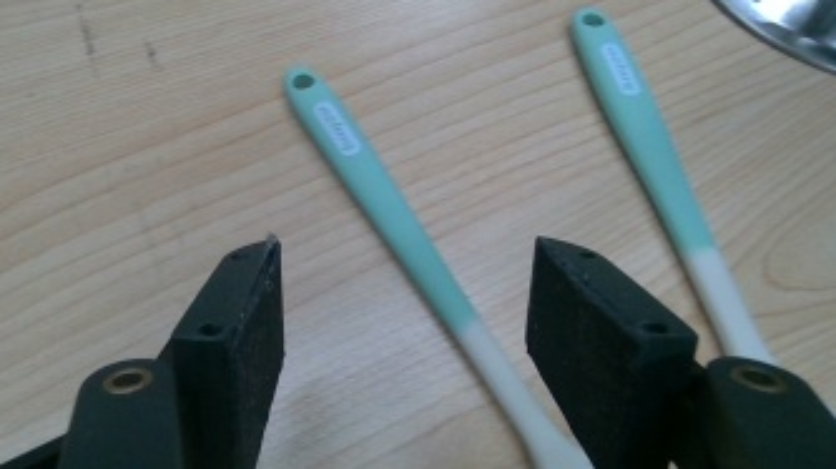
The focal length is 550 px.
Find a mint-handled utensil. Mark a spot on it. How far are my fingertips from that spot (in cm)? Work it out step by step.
Where the fingertips would meet: at (400, 260), depth ≈ 11.2 cm
Mint-handled utensil: at (616, 79), depth ≈ 18.9 cm
Ahead = object depth − fingertip depth = 18.9 − 11.2 = 7.7 cm
Right of the fingertips ≈ 8.2 cm
Down from the fingertips ≈ -6.2 cm
Straight-line distance = √(ahead² + right² + down²) = √(7.7² + 8.2² + (-6.2)²) = 12.8 cm
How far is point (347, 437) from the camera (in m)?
0.144
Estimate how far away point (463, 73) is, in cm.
20.1
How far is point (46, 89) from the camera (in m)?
0.197
